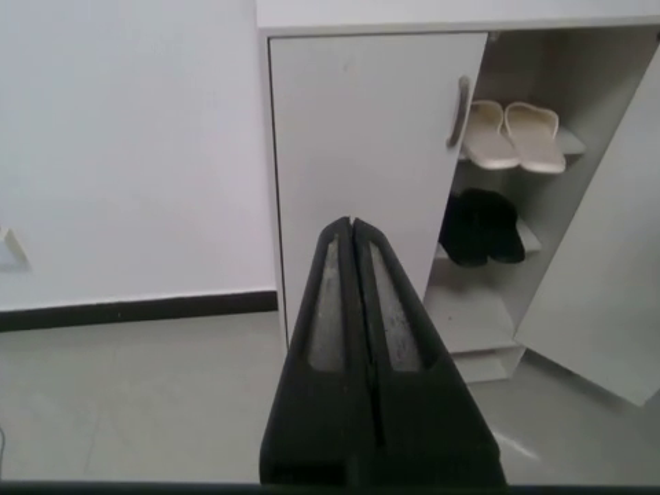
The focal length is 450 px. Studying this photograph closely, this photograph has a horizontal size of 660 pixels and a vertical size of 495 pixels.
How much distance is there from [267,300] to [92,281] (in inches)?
15.25

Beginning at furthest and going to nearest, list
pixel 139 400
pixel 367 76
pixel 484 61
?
pixel 139 400 → pixel 484 61 → pixel 367 76

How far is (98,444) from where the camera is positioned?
84.9cm

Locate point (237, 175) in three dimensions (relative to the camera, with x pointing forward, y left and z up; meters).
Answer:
(0.842, 0.176, 0.135)

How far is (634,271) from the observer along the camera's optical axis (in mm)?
683

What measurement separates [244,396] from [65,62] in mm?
690

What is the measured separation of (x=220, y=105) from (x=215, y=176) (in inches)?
5.56

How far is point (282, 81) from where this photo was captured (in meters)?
0.467

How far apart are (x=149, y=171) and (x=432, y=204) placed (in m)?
0.512

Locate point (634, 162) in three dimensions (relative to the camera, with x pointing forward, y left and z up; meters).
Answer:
(0.607, -0.402, 0.112)

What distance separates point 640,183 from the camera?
61.6 cm

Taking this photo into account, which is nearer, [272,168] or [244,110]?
[272,168]

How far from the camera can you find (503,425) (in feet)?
3.042

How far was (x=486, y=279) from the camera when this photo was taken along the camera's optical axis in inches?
40.21

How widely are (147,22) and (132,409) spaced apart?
721 millimetres

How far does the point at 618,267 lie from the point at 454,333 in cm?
32.3

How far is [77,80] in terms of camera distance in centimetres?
68.9

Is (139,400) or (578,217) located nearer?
(578,217)

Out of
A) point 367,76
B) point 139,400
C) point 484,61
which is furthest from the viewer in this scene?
point 139,400

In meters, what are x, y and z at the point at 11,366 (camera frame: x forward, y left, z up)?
(0.960, 0.704, -0.263)

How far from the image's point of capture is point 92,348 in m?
1.000

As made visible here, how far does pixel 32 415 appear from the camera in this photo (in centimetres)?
88.6
